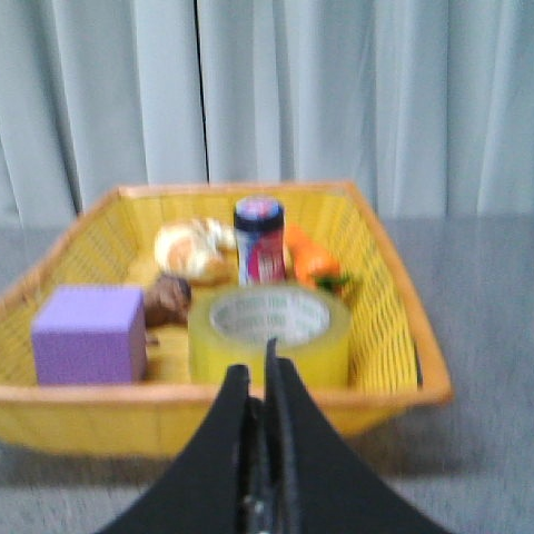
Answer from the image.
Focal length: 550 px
Which image half, left or right, should the arm drop a lid in so it is on the other side from the purple block at 90,327?
Right

If a divider were set up midway between the purple block at 90,327 and the yellow tape roll, which compartment would the yellow tape roll end up in, from the camera's view: left or right?
Right

